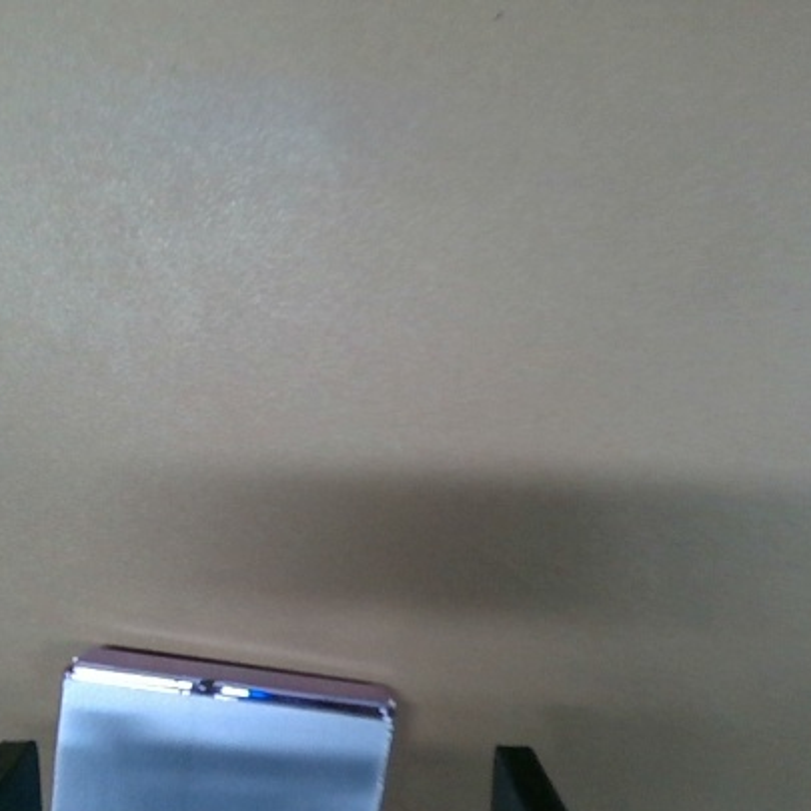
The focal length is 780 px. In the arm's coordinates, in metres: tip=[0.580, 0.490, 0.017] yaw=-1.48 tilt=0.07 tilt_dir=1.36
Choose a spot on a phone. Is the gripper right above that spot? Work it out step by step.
Phone: pixel (221, 785)
Going straight down, the gripper lands at: (277, 753)
Offset right in the image ≈ -0.012 m
Offset up in the image ≈ -0.008 m
Image right, in the arm's axes = (cos(yaw), sin(yaw)) = (cos(-1.48), sin(-1.48)) = (0.091, -0.996)
Image up, in the arm's axes = (-sin(yaw), cos(yaw)) = (0.996, 0.091)
Move = offset right * image right + offset up * image up = -0.012 * (0.091, -0.996) + (-0.008) * (0.996, 0.091) = (-0.009, 0.011) m
Goal = tip + move = (0.580, 0.490) + (-0.009, 0.011) = (0.571, 0.501) m
Distance to move = sqrt((-0.009)^2 + 0.011^2) = 0.014 m
Lined up (within 0.02 m)? 0.014 < 0.02, so yes
